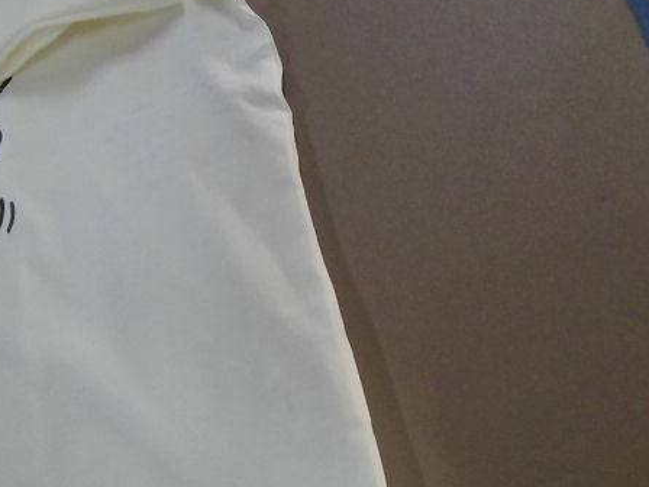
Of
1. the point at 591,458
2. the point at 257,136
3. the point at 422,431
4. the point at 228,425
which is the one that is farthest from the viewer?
the point at 257,136

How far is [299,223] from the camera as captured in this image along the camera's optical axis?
0.29m

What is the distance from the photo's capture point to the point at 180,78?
1.088ft

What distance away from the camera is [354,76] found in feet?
1.00

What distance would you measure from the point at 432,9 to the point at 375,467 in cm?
19.8

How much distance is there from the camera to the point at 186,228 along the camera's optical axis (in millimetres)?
307

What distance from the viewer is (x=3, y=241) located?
33.8 cm

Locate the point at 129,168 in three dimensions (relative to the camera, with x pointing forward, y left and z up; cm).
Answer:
(32.6, 9.3, 3.5)

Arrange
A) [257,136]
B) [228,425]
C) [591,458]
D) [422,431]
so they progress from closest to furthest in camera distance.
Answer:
[591,458]
[422,431]
[228,425]
[257,136]

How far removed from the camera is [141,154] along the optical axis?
0.33 meters

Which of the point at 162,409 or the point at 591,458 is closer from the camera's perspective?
the point at 591,458

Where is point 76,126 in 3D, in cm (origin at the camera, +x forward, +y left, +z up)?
(34.3, 12.4, 5.8)

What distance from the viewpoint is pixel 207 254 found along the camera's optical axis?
0.984ft

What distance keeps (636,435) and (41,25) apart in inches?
13.69

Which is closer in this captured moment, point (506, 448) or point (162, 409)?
point (506, 448)

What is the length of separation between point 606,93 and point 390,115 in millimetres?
88

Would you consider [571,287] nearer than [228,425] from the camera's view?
Yes

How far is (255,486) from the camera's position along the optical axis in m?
0.27

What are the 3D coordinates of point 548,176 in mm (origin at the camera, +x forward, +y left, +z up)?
(266, -89, 27)

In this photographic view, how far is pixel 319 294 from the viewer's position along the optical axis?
27.9 cm

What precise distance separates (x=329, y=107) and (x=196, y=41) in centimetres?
8.1

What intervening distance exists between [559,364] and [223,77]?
20.0 cm
